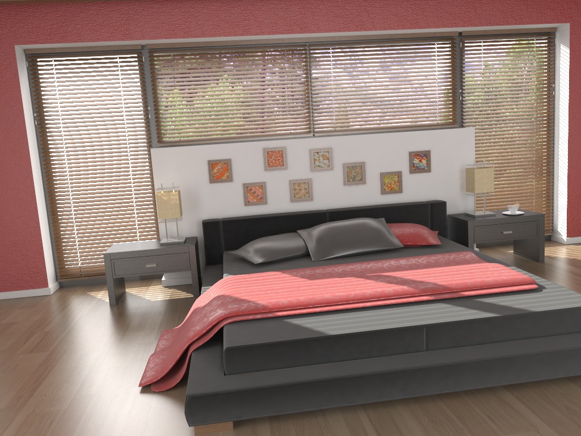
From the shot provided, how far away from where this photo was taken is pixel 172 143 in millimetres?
4520

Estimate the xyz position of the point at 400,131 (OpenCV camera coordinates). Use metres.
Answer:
(1.05, -0.83, 4.83)

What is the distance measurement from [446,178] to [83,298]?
3353mm

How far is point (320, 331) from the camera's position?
2307 millimetres

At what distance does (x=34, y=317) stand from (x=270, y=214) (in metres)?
1.99

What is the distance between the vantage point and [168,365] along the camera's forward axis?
255 cm

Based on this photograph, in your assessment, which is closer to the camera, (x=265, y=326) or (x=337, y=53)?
(x=265, y=326)

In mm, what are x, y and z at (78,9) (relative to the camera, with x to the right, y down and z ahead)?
(-1735, -1707, 4120)

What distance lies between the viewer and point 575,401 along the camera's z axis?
2.16 meters

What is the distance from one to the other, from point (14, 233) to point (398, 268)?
324cm

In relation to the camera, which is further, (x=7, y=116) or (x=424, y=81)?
(x=424, y=81)

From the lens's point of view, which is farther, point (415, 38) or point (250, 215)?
point (415, 38)

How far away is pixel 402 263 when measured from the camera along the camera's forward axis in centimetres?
330

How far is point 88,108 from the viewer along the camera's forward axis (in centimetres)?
441

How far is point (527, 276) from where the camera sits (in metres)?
2.80

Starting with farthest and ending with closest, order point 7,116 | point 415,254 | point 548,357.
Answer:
point 7,116 → point 415,254 → point 548,357

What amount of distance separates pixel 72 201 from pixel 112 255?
940 millimetres

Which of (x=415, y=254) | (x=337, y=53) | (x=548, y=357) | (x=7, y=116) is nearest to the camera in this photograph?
(x=548, y=357)

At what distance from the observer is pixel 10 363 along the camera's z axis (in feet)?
9.71

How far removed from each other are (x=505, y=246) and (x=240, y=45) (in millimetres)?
3234

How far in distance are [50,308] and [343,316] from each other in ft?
8.68

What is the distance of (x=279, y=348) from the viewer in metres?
2.22

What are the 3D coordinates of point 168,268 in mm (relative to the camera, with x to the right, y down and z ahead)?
(-966, 401, 3974)
